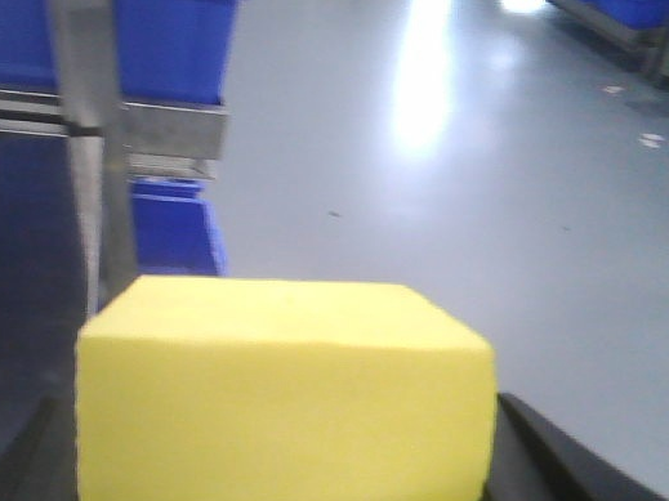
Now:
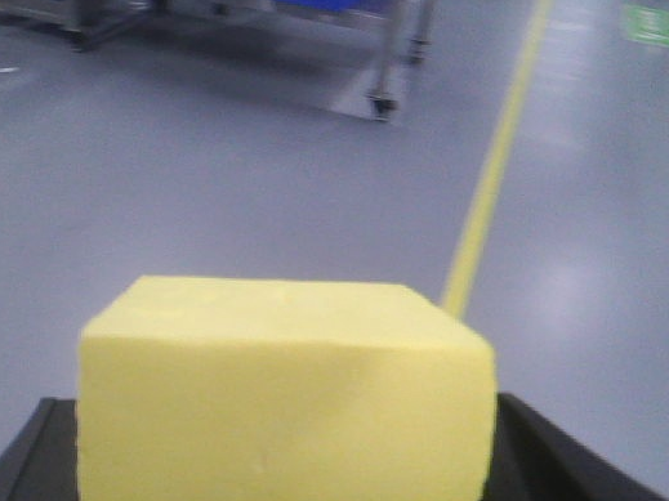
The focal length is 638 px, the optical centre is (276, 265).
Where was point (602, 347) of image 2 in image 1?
[610, 349]
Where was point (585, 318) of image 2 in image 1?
[593, 321]
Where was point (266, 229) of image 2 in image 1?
[272, 230]
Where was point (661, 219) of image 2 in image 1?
out of view
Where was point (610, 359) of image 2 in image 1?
[618, 363]
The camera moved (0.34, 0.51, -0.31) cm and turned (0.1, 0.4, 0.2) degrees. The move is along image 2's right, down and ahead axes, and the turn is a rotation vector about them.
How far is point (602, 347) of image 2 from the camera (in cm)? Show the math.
Match in image 1: (610, 349)
Lens distortion: small
Without the rotation = (610, 349) rotated by (-0.1, -0.4, -0.2) degrees = (605, 349)
Shift in x = 605 - 602 = 3 px, too small to triangulate
Estimated depth ~ 153.9 cm
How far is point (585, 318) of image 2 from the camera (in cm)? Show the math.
Match in image 1: (593, 321)
Lens distortion: small
Without the rotation = (593, 321) rotated by (-0.1, -0.4, -0.2) degrees = (588, 321)
Shift in x = 588 - 585 = 3 px, too small to triangulate
Estimated depth ~ 161.4 cm
